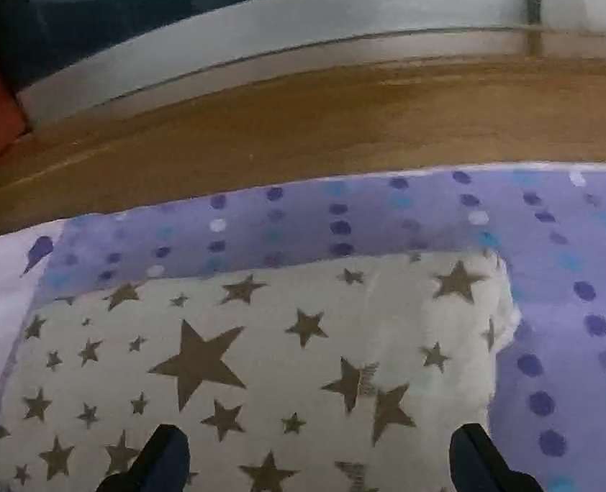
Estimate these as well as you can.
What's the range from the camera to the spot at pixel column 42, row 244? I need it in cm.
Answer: 34.0 cm
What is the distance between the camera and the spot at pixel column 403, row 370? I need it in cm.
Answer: 14.5 cm
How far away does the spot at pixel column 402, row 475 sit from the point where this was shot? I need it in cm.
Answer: 12.5 cm
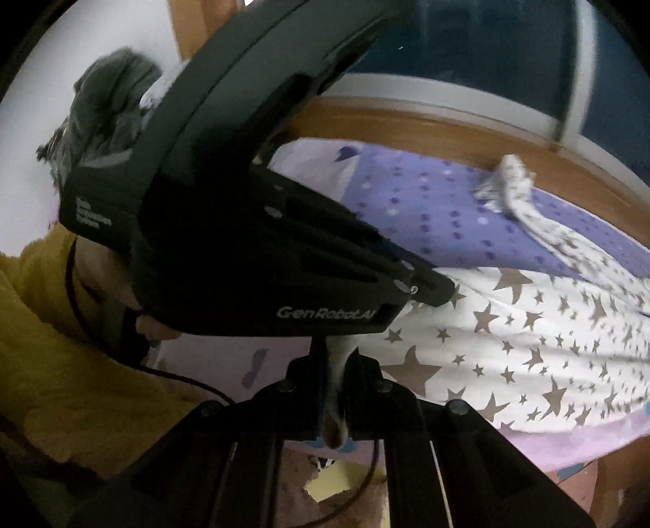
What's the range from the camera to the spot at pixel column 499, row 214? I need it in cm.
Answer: 28.8 cm
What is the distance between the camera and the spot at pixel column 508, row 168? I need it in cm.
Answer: 27.2 cm
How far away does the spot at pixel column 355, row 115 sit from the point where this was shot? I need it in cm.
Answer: 37.5 cm
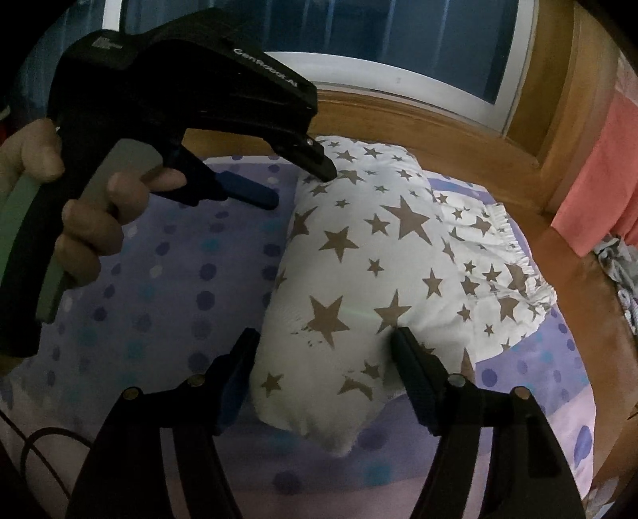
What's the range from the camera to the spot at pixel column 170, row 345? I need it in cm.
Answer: 12.6 cm
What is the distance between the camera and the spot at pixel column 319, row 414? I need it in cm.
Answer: 8.7 cm
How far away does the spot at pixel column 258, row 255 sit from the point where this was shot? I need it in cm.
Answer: 18.1 cm
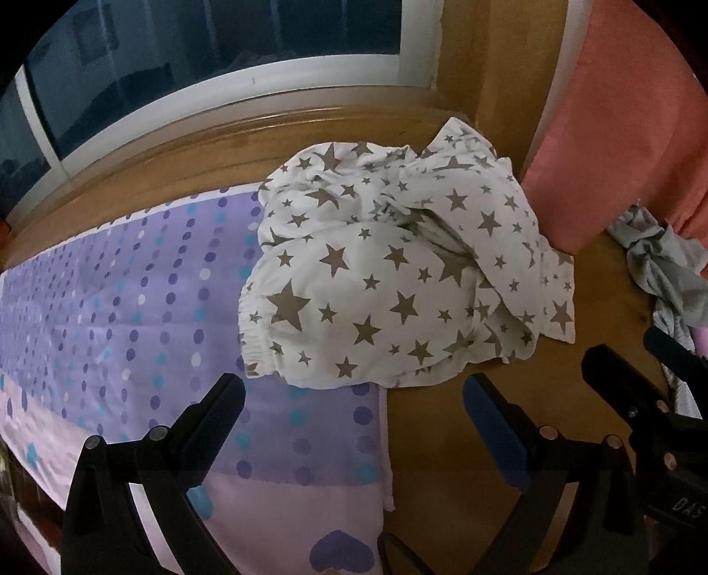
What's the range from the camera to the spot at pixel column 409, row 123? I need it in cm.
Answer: 24.1 cm
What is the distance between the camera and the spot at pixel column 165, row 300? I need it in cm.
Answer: 22.2 cm
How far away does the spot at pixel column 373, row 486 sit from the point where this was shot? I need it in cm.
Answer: 14.7 cm
